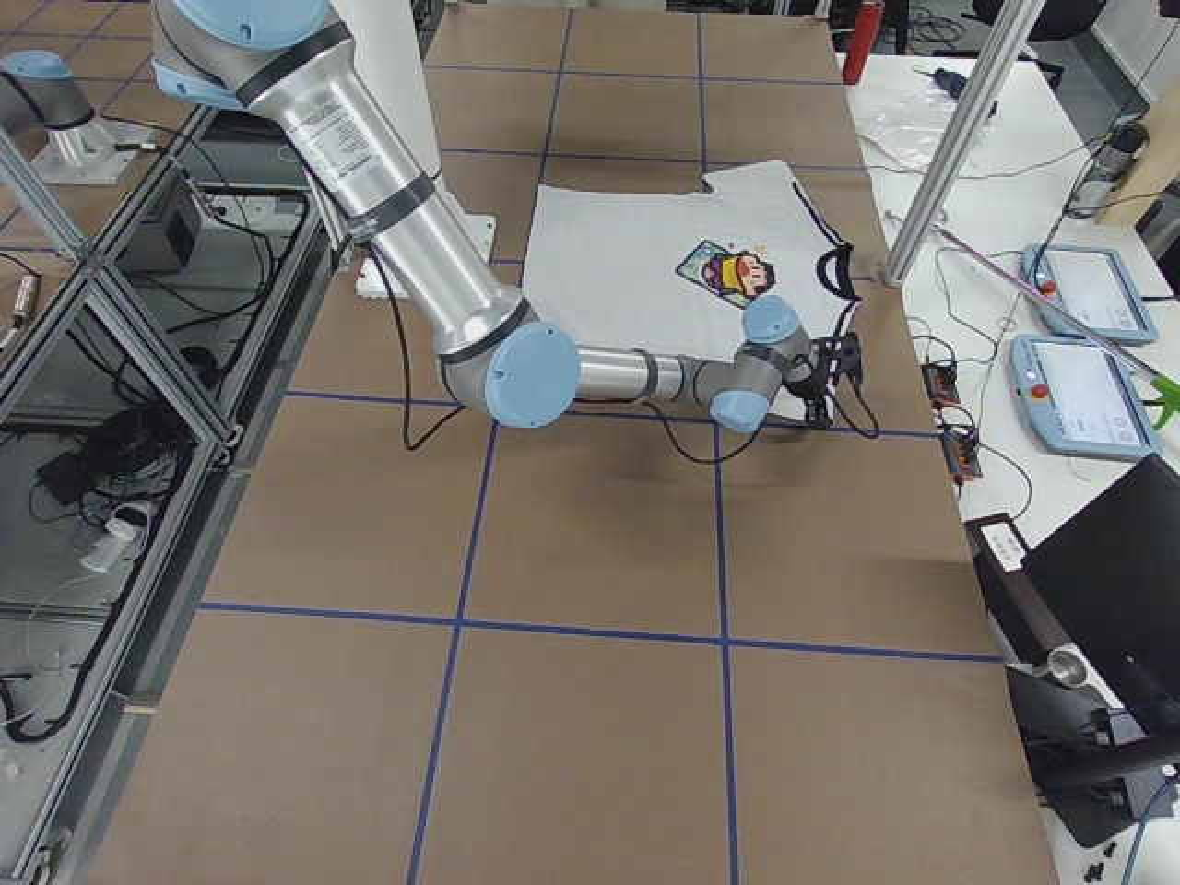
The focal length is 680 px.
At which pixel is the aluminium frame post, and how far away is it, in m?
(1009, 32), 1.018 m
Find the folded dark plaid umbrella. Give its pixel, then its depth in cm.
(943, 78), 208.5 cm
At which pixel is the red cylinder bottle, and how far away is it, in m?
(867, 28), 1.987 m
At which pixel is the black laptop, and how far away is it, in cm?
(1094, 603), 90.9 cm
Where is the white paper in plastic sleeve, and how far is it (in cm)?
(911, 120), 197.6 cm
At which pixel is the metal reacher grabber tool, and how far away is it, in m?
(1055, 306), 1.489 m
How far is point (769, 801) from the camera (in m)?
0.889
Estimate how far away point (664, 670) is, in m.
0.982
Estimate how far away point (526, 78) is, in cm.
193.6
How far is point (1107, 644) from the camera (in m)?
0.905
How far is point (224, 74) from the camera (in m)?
0.569
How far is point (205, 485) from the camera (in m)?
2.042
